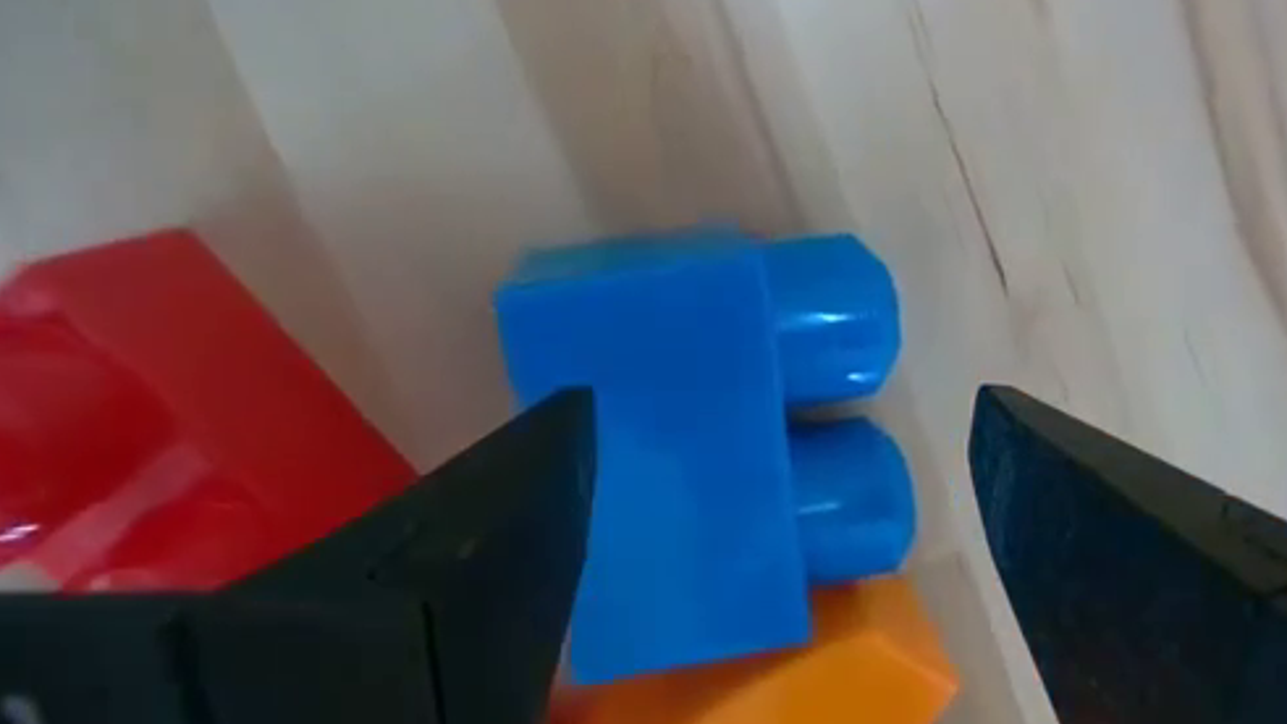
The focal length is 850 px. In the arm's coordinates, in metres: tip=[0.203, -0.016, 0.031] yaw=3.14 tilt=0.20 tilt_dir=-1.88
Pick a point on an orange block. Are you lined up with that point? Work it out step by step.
Orange block: pixel (842, 683)
Going straight down, the gripper lands at: (778, 396)
Error right in the picture ≈ 0.012 m
Error up in the picture ≈ -0.049 m
Picture right, in the arm's axes = (cos(yaw), sin(yaw)) = (cos(3.14), sin(3.14)) = (-1.000, 0.002)
Picture up, in the arm's axes = (-sin(yaw), cos(yaw)) = (-0.002, -1.000)
Move = error right × picture right + error up × picture up = 0.012 × (-1.000, 0.002) + (-0.049) × (-0.002, -1.000) = (-0.012, 0.049) m
New position = tip + move = (0.203, -0.016) + (-0.012, 0.049) = (0.191, 0.033) m
Length of the move = √((-0.012)² + 0.049²) = 0.050 m
Lined up (within 0.02 m)? 0.050 ≥ 0.02, so no
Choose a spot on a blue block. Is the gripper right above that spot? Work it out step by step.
Blue block: pixel (698, 434)
Going straight down, the gripper lands at: (778, 396)
Error right in the picture ≈ -0.011 m
Error up in the picture ≈ -0.005 m
Picture right, in the arm's axes = (cos(yaw), sin(yaw)) = (cos(3.14), sin(3.14)) = (-1.000, 0.002)
Picture up, in the arm's axes = (-sin(yaw), cos(yaw)) = (-0.002, -1.000)
Move = error right × picture right + error up × picture up = -0.011 × (-1.000, 0.002) + (-0.005) × (-0.002, -1.000) = (0.011, 0.005) m
New position = tip + move = (0.203, -0.016) + (0.011, 0.005) = (0.214, -0.011) m
Length of the move = √(0.011² + 0.005²) = 0.012 m
Lined up (within 0.02 m)? 0.012 < 0.02, so yes
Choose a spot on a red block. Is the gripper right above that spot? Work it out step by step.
Red block: pixel (72, 421)
Going straight down, the gripper lands at: (778, 396)
Error right in the picture ≈ -0.086 m
Error up in the picture ≈ 0.004 m
Picture right, in the arm's axes = (cos(yaw), sin(yaw)) = (cos(3.14), sin(3.14)) = (-1.000, 0.002)
Picture up, in the arm's axes = (-sin(yaw), cos(yaw)) = (-0.002, -1.000)
Move = error right × picture right + error up × picture up = -0.086 × (-1.000, 0.002) + 0.004 × (-0.002, -1.000) = (0.086, -0.004) m
New position = tip + move = (0.203, -0.016) + (0.086, -0.004) = (0.289, -0.020) m
Length of the move = √(0.086² + (-0.004)²) = 0.086 m
Lined up (within 0.02 m)? 0.086 ≥ 0.02, so no
